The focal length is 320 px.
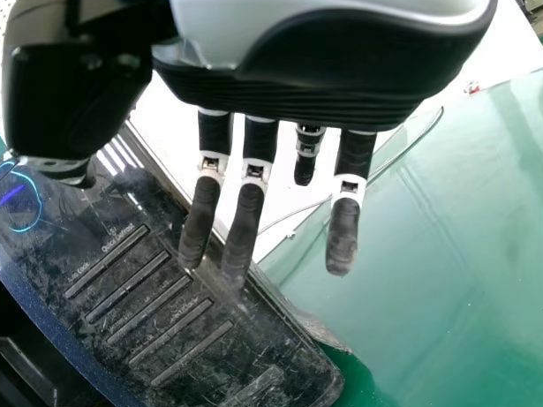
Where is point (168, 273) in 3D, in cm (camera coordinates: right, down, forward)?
(-5.6, 3.8, 16.8)

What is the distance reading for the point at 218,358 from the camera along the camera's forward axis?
17.3 centimetres

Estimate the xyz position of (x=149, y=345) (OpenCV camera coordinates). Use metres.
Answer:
(-0.068, 0.080, 0.164)

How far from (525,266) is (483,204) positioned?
0.117m

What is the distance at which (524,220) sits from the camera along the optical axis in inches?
8.75

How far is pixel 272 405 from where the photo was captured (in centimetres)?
17.9

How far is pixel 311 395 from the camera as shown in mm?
184

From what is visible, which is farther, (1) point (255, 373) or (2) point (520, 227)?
(2) point (520, 227)

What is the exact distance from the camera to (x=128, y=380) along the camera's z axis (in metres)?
0.161

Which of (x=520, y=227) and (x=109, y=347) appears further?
(x=520, y=227)

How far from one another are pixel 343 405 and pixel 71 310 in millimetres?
185

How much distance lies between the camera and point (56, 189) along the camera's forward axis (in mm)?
156

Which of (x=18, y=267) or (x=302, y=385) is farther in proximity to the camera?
(x=302, y=385)

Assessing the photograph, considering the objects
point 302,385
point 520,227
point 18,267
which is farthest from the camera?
point 520,227

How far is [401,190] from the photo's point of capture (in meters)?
0.465

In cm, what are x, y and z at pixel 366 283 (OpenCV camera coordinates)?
(9.7, 8.3, 31.8)

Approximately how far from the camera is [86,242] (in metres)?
0.158

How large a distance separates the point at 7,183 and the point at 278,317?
0.591 ft

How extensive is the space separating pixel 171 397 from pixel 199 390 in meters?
0.018

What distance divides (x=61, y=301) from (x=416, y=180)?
1.515 feet

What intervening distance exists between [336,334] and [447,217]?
0.171m

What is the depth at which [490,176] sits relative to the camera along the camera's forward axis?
0.320 metres

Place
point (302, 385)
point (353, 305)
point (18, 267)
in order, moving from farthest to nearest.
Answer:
point (353, 305) > point (302, 385) > point (18, 267)
